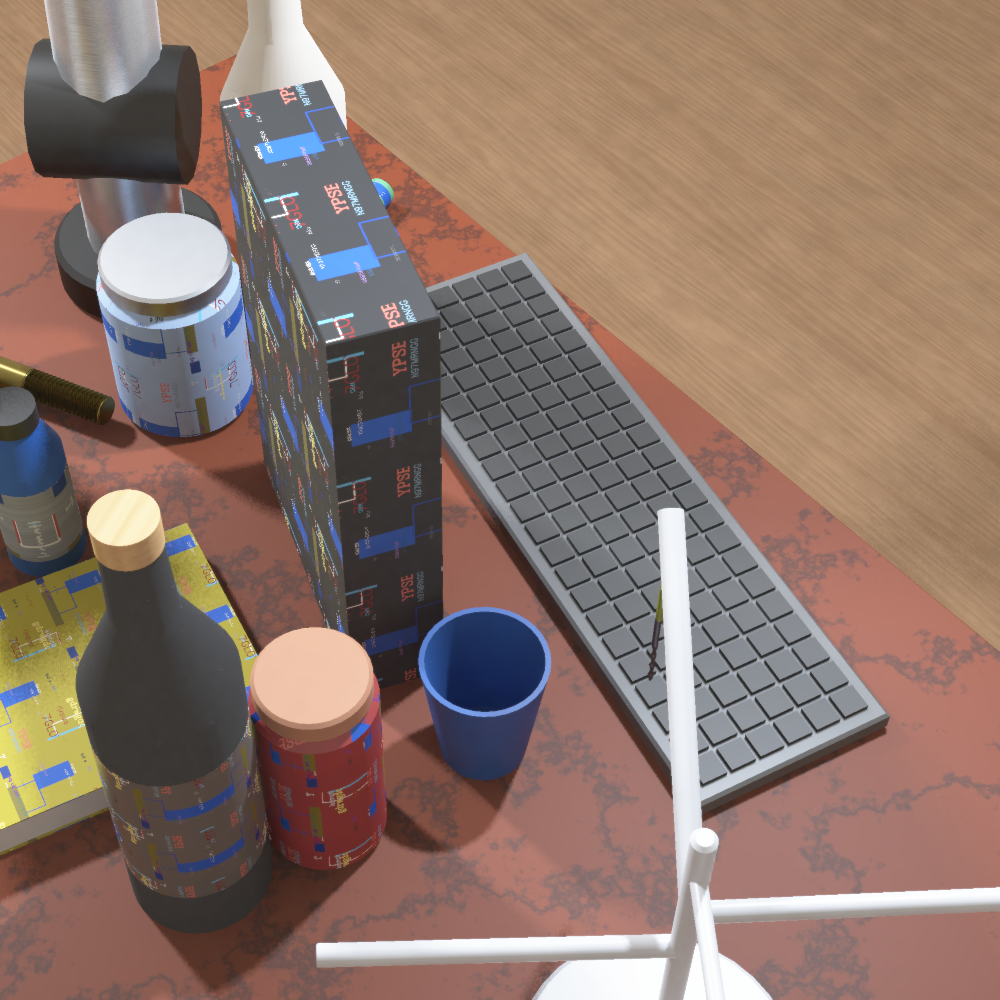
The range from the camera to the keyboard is one hundred twelve centimetres.
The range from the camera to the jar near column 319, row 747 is eighty-nine centimetres.
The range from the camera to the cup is one hundred three centimetres.
